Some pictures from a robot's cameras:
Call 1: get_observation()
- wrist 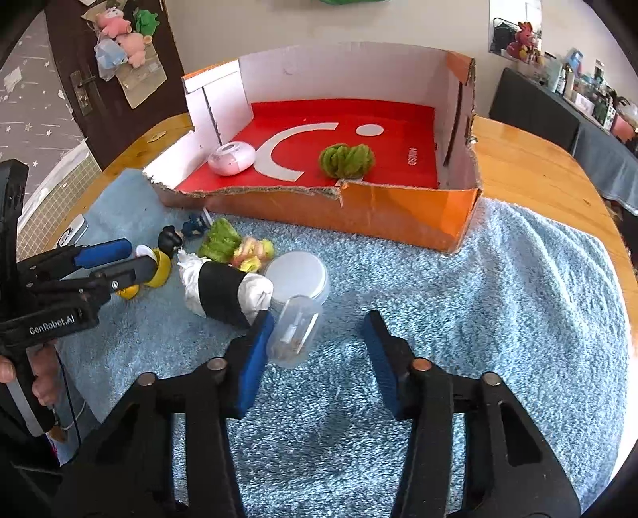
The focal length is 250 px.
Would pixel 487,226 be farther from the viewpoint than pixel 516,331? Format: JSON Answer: {"estimate": true}
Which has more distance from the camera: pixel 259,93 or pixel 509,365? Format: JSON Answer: {"estimate": "pixel 259,93"}
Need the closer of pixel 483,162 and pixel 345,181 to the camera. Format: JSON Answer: {"estimate": "pixel 345,181"}
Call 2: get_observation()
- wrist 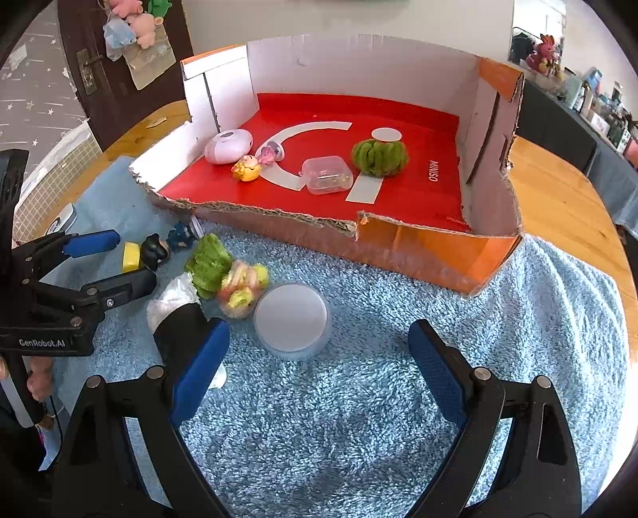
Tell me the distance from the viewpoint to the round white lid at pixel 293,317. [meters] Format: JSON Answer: {"estimate_m": 0.116}
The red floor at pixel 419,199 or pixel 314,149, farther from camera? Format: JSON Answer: {"estimate": "pixel 314,149"}
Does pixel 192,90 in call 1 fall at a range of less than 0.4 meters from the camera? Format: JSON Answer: {"estimate": true}
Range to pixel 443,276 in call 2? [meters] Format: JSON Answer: {"estimate_m": 0.116}
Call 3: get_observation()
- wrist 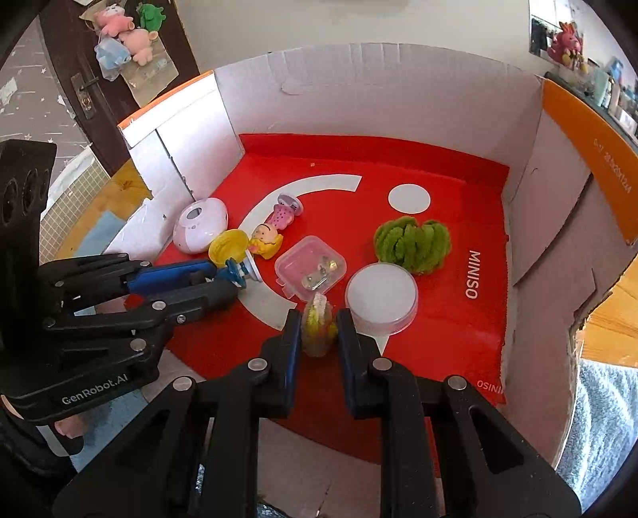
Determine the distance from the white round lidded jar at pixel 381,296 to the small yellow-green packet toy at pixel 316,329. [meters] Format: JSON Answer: {"estimate_m": 0.036}
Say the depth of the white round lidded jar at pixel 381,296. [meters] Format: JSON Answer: {"estimate_m": 0.119}
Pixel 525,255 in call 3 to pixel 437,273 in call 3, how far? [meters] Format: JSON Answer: {"estimate_m": 0.062}
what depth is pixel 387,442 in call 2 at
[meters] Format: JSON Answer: {"estimate_m": 0.085}
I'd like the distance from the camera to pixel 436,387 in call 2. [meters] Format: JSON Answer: {"estimate_m": 0.076}
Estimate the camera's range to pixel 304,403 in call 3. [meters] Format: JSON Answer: {"estimate_m": 0.102}
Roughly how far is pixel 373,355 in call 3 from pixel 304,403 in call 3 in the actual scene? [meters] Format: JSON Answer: {"estimate_m": 0.046}
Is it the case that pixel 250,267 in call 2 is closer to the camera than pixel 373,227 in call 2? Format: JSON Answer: {"estimate": false}
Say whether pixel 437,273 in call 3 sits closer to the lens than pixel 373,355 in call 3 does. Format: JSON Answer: {"estimate": false}
